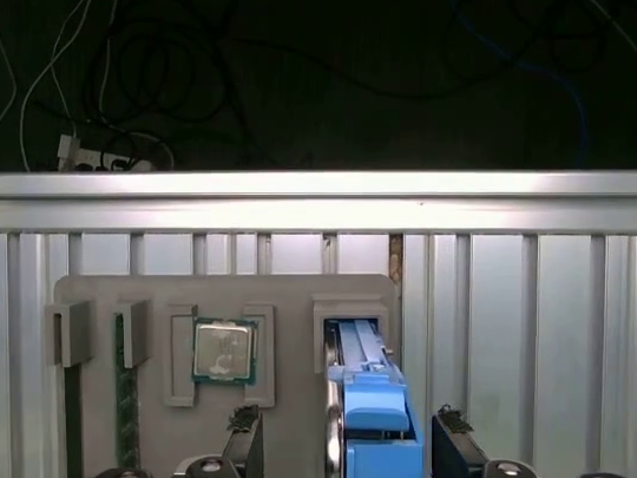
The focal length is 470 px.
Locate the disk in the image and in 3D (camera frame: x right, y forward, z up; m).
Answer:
(374,432), at (0.015, 0.126, -0.053)

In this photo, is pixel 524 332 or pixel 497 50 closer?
pixel 524 332

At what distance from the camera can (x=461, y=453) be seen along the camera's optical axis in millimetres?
113

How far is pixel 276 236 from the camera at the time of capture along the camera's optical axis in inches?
11.18

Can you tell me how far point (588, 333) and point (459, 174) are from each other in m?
0.12

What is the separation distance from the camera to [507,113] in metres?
1.12

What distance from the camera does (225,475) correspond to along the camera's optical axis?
98mm

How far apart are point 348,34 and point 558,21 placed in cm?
49.0

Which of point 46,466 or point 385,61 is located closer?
point 46,466

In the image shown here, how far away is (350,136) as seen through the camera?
1123 mm

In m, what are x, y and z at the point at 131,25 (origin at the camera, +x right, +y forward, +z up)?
(-0.459, 1.132, 0.523)

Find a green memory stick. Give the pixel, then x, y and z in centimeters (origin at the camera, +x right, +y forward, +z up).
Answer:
(126, 390), at (-11.1, 26.3, -8.7)

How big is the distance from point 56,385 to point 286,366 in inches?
5.60

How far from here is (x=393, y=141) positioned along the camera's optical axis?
112.2 centimetres

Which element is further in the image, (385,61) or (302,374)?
(385,61)

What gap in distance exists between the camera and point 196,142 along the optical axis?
1132 mm

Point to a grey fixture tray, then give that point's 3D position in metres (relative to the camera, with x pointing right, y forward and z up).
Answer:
[283, 296], at (-0.021, 0.276, -0.034)

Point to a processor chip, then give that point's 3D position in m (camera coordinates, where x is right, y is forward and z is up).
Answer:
[223, 351], at (-0.054, 0.264, -0.064)

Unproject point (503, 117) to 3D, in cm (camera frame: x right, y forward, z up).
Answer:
(43.6, 111.6, 28.7)

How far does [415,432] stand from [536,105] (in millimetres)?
1160

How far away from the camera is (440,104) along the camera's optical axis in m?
1.12
